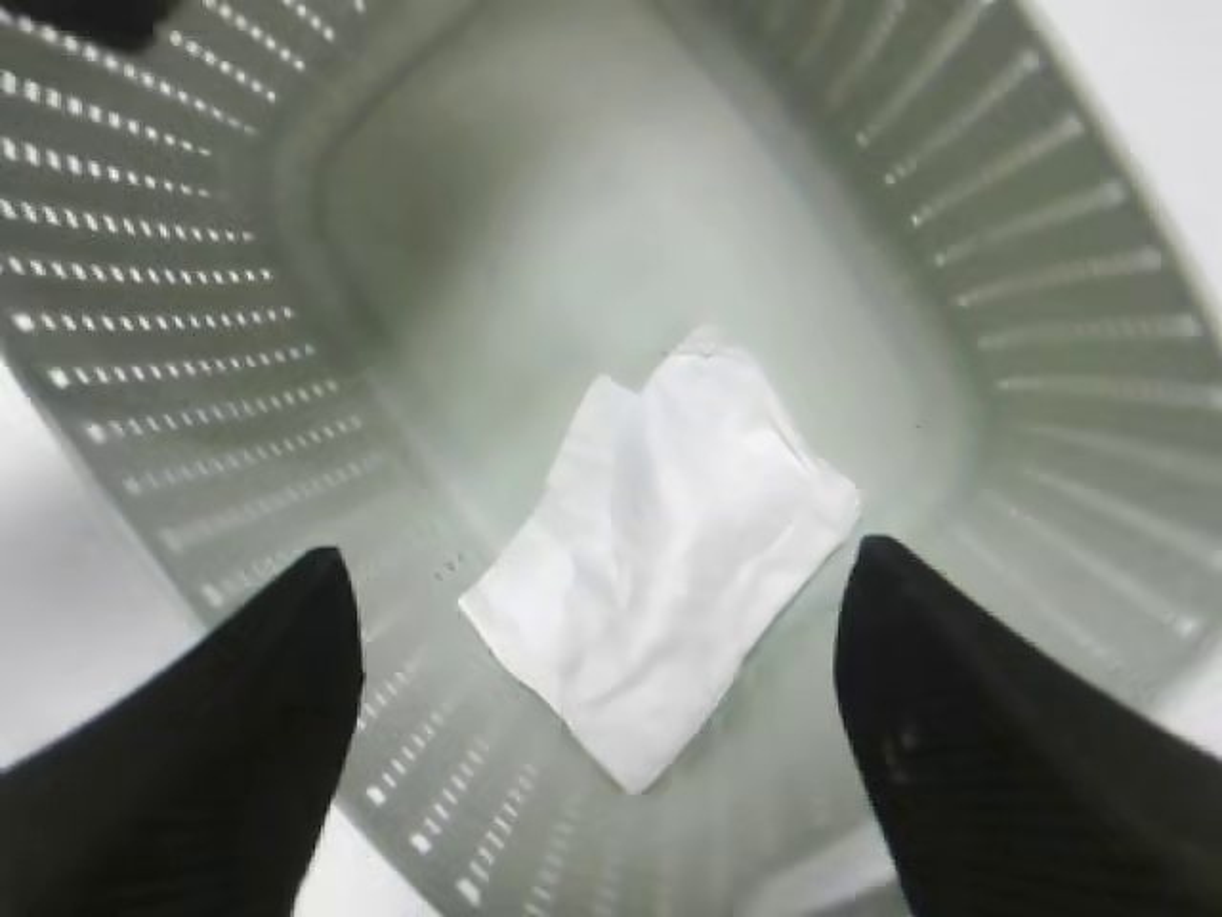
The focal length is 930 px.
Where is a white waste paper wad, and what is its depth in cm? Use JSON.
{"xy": [690, 514], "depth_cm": 28.3}
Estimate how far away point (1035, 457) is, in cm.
27.9
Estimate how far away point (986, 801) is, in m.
0.08
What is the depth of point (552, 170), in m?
0.31
